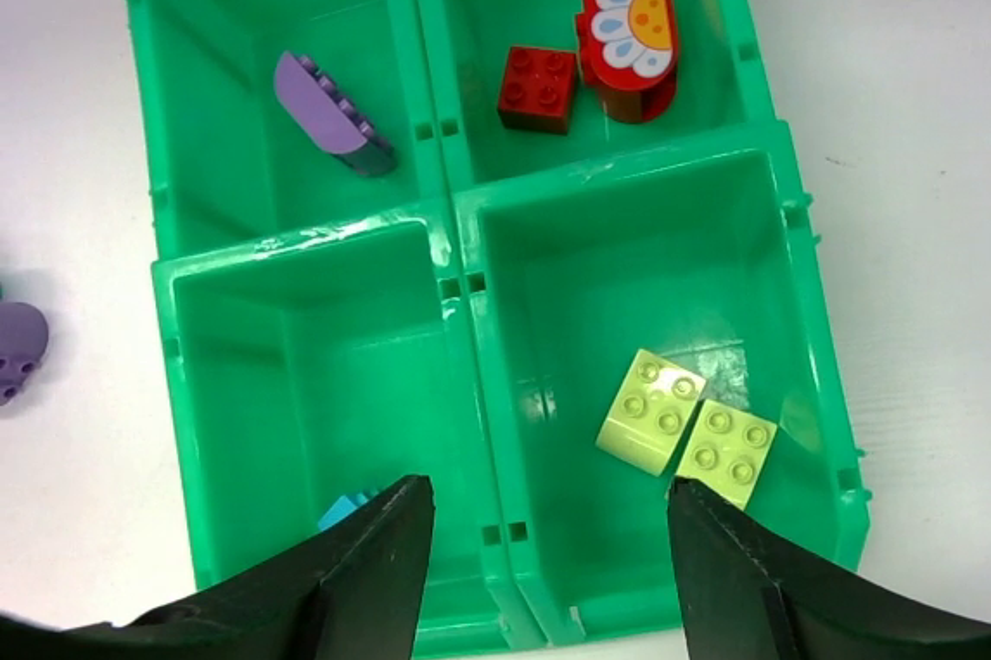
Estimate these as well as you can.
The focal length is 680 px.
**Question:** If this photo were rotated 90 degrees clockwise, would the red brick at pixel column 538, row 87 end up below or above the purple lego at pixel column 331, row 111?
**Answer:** below

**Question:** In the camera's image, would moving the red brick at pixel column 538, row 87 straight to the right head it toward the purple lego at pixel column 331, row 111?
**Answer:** no

